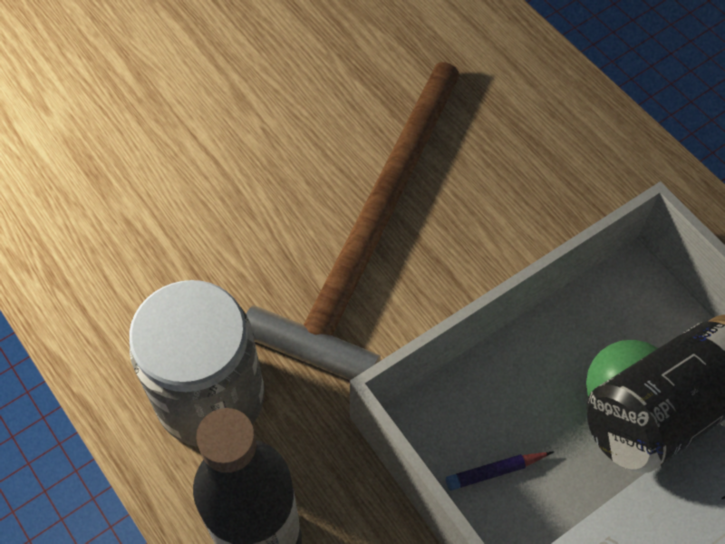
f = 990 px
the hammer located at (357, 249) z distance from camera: 0.81 m
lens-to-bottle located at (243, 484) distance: 0.55 m
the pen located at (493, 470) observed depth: 0.73 m
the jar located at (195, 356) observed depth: 0.66 m
